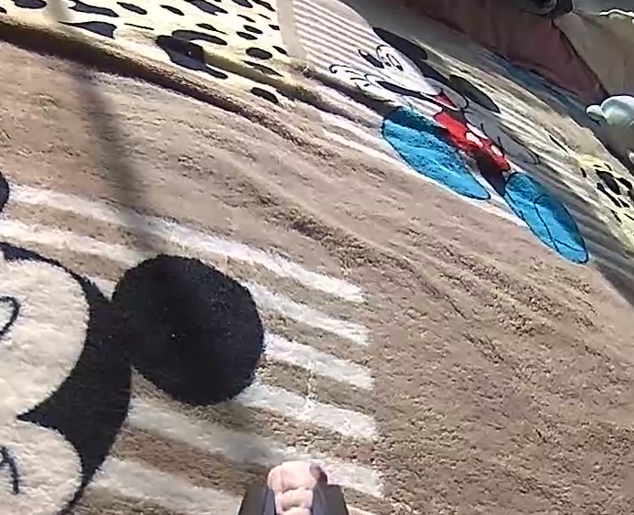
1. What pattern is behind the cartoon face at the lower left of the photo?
White stripes on tan
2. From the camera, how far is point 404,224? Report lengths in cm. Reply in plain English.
Relative to the camera, point 404,224 sits at a depth of 35.9 cm.
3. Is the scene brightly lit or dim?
Brightly lit, like sunlight
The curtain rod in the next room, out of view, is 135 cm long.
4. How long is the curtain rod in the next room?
135 cm
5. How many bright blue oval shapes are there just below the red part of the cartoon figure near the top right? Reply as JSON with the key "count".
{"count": 2}
